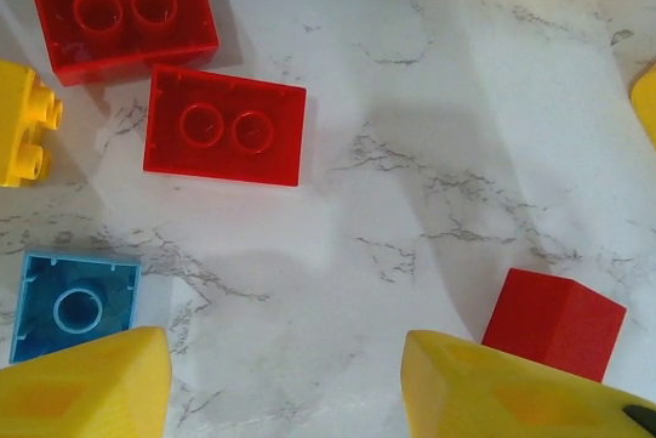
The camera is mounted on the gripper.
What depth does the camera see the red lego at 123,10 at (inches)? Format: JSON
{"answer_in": 5.4}

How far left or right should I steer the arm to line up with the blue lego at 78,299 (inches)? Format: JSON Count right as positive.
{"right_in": -2.4}

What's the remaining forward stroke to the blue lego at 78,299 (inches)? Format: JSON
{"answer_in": 1.5}

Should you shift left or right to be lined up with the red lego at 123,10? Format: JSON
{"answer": "left"}

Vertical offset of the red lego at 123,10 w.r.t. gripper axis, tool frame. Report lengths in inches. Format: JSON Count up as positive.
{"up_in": 2.1}

